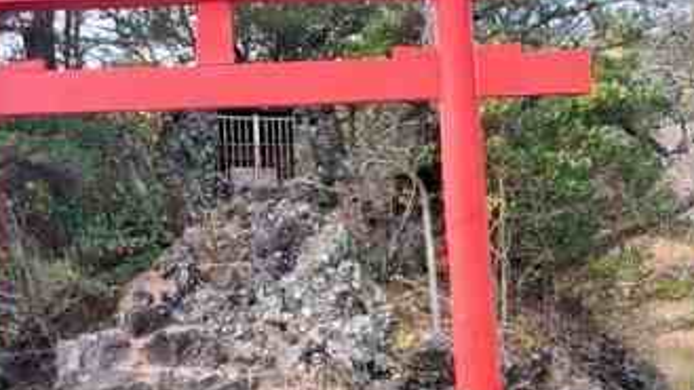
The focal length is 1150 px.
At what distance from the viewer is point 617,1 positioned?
15781 millimetres

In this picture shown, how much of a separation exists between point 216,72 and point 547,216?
7.59 metres

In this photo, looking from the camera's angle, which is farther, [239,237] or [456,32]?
[239,237]

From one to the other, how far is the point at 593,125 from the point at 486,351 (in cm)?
799

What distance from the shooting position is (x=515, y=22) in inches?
595

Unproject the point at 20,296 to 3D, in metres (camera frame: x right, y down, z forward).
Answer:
(-3.85, 1.20, 13.90)

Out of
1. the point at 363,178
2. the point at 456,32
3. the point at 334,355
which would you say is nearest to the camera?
the point at 456,32

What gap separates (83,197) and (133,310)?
8.68 feet

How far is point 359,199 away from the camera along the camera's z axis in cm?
1377

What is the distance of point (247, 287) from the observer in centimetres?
1231

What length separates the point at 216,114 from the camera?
1471 centimetres

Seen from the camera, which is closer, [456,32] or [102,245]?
[456,32]

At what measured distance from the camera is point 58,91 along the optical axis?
656cm

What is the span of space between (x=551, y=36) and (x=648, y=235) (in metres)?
2.97

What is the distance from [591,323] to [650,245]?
4344mm

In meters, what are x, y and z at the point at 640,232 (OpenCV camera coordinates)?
(3.75, 0.48, 14.53)

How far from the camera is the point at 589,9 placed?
50.5ft

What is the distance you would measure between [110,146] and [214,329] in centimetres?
315

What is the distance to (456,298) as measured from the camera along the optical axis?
20.4 feet

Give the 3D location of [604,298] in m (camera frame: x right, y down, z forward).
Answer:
(3.23, 1.30, 14.32)

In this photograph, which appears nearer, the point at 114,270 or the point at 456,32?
the point at 456,32

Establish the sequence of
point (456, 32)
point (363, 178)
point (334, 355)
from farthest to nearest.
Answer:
1. point (363, 178)
2. point (334, 355)
3. point (456, 32)
